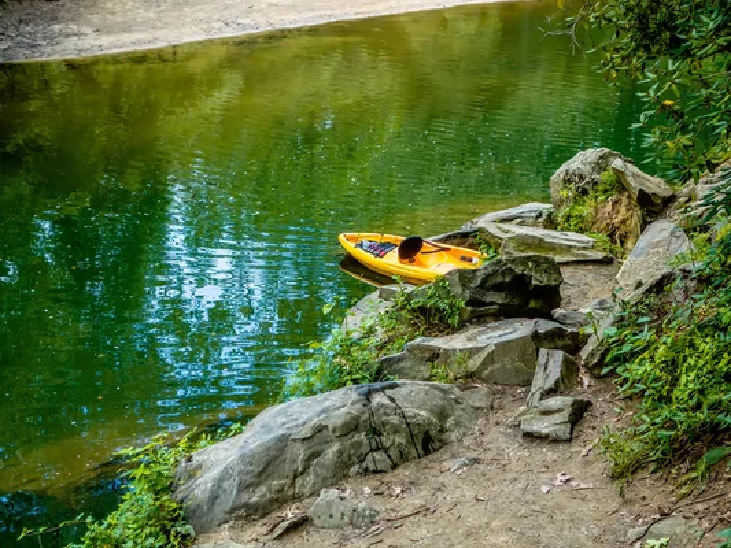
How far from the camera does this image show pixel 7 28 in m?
34.7

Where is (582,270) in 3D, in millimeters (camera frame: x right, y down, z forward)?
(2937, -46, 12127)

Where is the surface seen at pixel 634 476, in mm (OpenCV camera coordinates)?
(1887, 1420, 6285)

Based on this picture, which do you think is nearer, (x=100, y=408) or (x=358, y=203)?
(x=100, y=408)

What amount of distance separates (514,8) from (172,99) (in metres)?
24.4

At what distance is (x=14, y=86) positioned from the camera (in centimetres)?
2991

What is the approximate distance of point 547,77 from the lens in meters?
32.5

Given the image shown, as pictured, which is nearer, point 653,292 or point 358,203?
point 653,292

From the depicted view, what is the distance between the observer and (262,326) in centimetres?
1410

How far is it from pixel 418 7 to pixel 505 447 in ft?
134

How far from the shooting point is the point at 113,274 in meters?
16.3

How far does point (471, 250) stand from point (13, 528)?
891 cm

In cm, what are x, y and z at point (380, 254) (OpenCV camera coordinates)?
(27, -36, 1613)

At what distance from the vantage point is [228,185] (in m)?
21.0

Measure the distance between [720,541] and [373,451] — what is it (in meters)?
2.85

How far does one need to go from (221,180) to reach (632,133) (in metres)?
11.3

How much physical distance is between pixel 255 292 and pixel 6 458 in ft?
18.2

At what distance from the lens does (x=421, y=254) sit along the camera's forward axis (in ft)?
51.6

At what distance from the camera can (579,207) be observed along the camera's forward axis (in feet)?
47.0

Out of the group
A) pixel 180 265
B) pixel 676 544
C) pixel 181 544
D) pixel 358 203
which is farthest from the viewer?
pixel 358 203

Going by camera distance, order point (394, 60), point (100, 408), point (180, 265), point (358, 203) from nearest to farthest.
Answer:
point (100, 408)
point (180, 265)
point (358, 203)
point (394, 60)

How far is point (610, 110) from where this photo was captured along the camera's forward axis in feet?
89.8

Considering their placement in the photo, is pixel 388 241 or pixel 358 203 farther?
pixel 358 203
